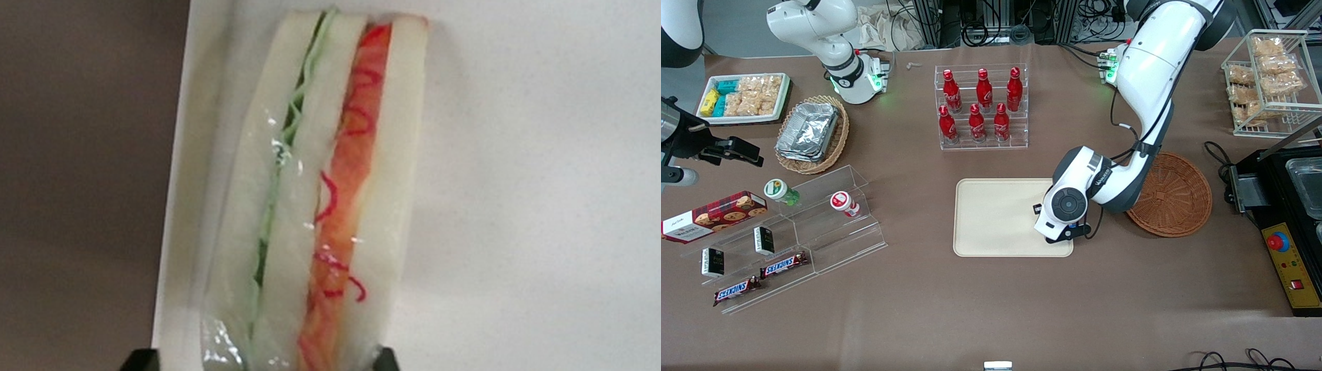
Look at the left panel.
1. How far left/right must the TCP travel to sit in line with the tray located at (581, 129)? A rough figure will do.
Right 10 centimeters.
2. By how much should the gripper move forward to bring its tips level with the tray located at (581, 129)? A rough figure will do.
About 3 centimeters.
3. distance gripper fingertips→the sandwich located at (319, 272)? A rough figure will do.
About 4 centimeters.
